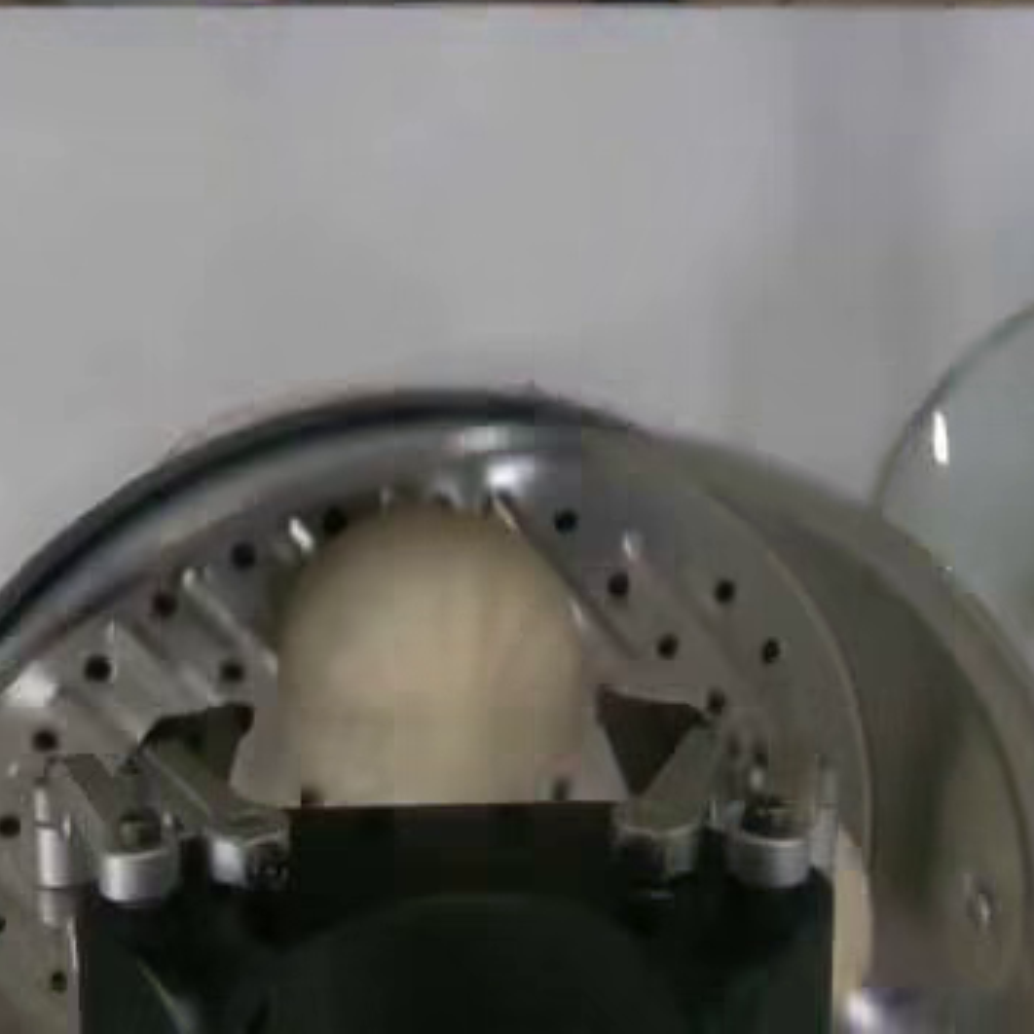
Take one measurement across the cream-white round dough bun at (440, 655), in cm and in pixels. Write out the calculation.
Actual span ≈ 7.8 cm
Endpoints: (282, 659), (579, 652)
Span in pixels = √((579 − 282)² + (659 − 652)²) = 297 px
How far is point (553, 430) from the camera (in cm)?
18.6
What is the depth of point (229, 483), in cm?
22.4
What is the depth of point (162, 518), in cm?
21.9
